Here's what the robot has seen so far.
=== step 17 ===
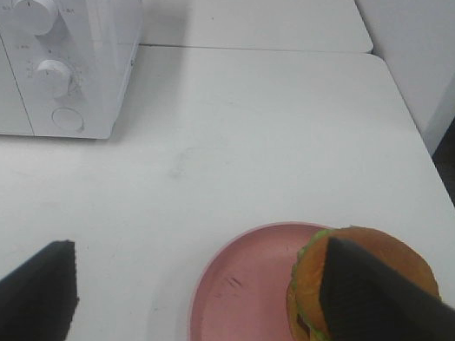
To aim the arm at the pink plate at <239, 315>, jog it 0.04 m to the right and 0.20 m down.
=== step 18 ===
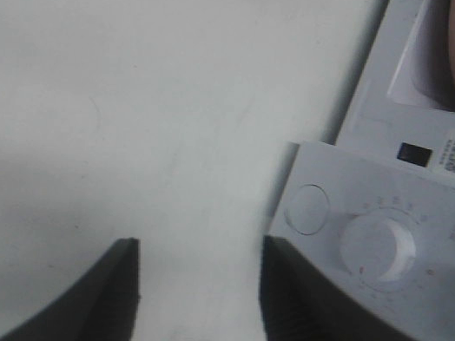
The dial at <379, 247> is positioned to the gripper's right.
